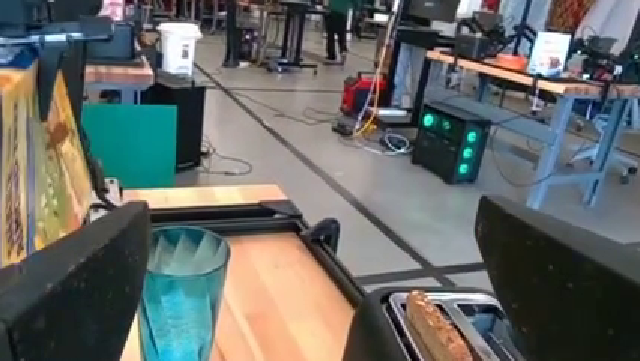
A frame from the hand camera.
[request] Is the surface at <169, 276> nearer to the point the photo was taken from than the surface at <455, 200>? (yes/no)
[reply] yes
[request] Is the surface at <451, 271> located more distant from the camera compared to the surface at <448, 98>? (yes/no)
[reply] no
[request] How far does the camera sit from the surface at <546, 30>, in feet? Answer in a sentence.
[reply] The depth is 10.5 ft.
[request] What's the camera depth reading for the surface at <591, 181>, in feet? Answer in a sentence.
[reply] That's 11.9 ft.
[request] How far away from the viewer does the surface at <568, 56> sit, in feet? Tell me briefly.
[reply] About 10.4 ft from the camera.
